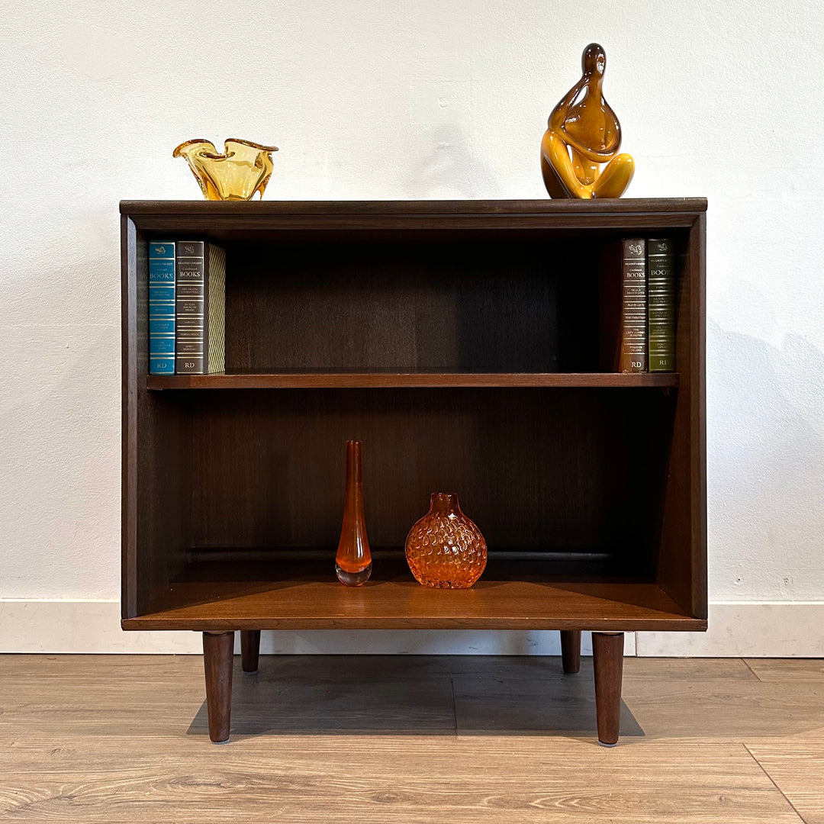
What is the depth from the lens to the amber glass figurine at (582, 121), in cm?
117.9
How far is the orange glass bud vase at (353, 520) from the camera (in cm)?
123.0
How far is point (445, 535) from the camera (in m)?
1.218
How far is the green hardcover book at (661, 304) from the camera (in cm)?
113.9
